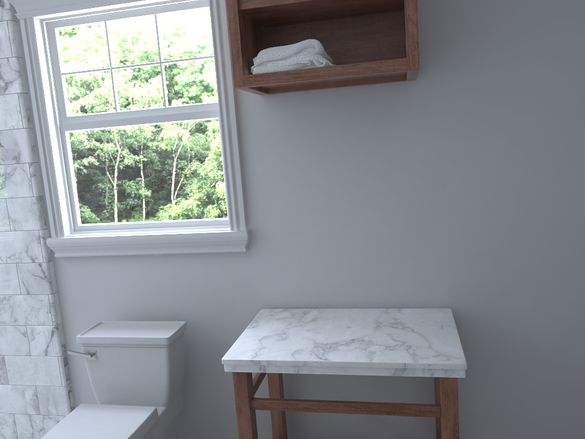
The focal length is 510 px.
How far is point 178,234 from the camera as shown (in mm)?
2299

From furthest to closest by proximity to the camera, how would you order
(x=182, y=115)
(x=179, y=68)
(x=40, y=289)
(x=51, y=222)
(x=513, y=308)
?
(x=179, y=68) → (x=40, y=289) → (x=51, y=222) → (x=182, y=115) → (x=513, y=308)

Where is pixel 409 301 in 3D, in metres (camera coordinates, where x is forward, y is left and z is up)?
(2.17, -0.50, -0.35)

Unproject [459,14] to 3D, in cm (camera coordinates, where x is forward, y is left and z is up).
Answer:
(196, -64, 79)

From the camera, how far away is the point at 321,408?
1.78 m

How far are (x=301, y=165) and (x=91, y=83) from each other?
1370 centimetres

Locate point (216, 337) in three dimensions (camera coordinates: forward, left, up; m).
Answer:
(2.39, 0.36, -0.56)

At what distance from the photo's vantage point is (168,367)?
2.17 m

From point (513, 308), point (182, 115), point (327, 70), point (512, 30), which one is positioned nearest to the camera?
point (327, 70)

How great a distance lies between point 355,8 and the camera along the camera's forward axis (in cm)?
189

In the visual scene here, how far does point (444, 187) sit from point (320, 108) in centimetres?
61

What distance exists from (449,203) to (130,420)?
155 cm

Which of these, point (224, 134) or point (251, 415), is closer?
point (251, 415)

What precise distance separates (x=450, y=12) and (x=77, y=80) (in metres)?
14.1

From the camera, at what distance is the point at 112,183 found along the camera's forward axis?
46.0 ft

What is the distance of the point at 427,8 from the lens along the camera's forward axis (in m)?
1.98

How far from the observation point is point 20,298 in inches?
181

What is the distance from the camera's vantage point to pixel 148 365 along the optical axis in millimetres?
2189

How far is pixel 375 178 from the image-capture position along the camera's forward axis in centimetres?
212

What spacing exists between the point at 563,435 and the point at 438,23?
1775mm

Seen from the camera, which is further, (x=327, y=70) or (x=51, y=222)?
(x=51, y=222)

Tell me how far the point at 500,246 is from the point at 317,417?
113cm

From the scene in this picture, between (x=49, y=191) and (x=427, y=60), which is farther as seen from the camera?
(x=49, y=191)
